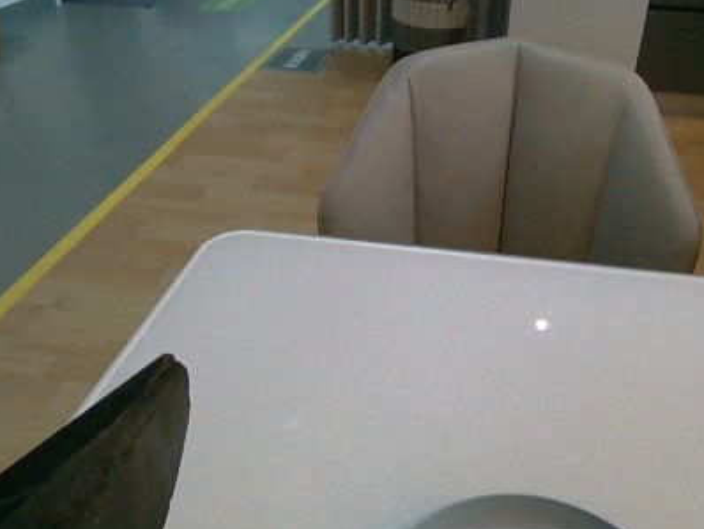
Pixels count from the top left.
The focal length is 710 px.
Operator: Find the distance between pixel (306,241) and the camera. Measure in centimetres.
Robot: About 84.1 cm.
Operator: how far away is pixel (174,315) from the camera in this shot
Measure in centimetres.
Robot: About 72.7 cm.
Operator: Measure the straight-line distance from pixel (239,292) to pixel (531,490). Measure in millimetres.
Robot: About 373 mm.
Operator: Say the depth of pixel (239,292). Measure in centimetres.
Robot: About 75.9 cm.
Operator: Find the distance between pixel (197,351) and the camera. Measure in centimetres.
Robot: About 68.2 cm.
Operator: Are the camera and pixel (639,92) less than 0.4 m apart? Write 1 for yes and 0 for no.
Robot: 0
